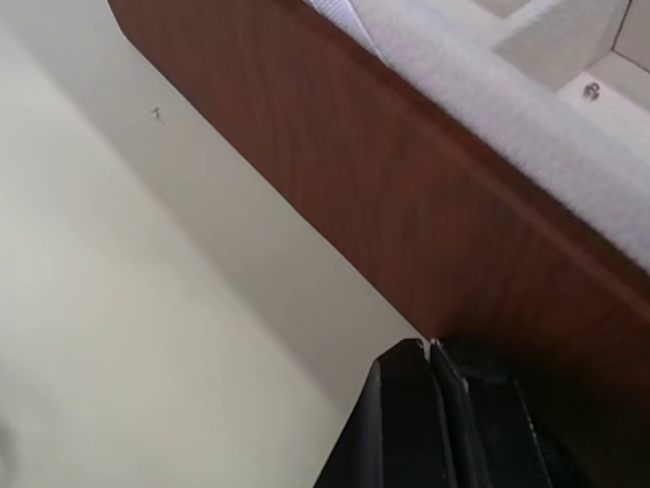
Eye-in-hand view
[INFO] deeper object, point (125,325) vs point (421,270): Point (125,325).
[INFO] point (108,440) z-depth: 4 in.
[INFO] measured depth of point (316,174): 4 in.
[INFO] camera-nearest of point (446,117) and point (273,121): Point (446,117).
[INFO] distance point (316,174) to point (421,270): 1 in.
